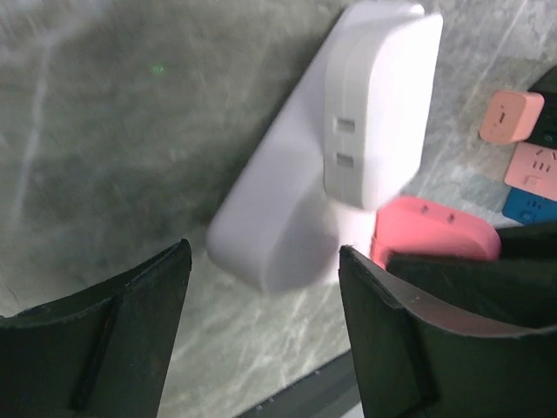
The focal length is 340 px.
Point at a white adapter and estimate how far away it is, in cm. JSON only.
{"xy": [277, 232], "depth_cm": 11.8}
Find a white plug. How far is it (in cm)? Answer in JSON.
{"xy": [381, 63], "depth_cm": 9.9}
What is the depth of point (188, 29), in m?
0.118
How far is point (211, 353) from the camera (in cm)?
20.3
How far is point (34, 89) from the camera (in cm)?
9.9
